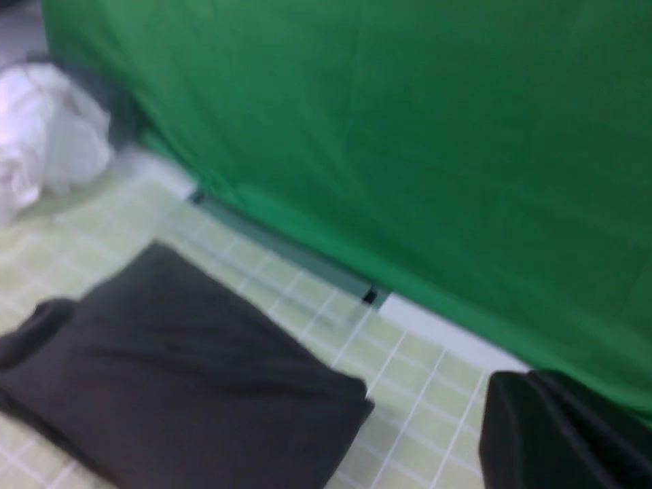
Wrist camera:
hey which is further back, the spot at pixel [55, 147] or the spot at pixel [464, 144]
Answer: The spot at pixel [55, 147]
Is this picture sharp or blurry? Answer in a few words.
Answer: Somewhat blurry and soft
Judging by depth only, is the spot at pixel [48, 166] nearer to the viewer than the spot at pixel [602, 423]?
Answer: No
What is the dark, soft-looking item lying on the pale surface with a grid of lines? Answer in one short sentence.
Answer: It is a piece of dark folded fabric.
What depth would a depth sensor at the camera report for the spot at pixel [317, 374]? (Unit: centimetres)
Answer: Roughly 60.1 cm
From this vantage point, how far off is the spot at [173, 380]? (Unit: centimetres)
Answer: Roughly 57.6 cm
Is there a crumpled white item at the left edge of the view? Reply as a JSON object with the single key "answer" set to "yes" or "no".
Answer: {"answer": "yes"}
